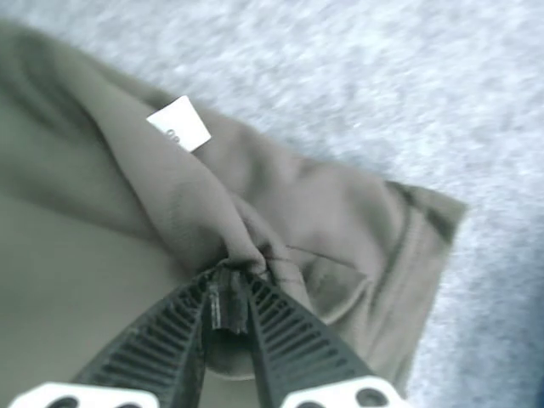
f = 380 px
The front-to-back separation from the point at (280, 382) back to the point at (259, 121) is 6.8cm.
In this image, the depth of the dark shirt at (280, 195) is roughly 14.0cm.
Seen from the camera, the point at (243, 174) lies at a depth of 14.2cm.
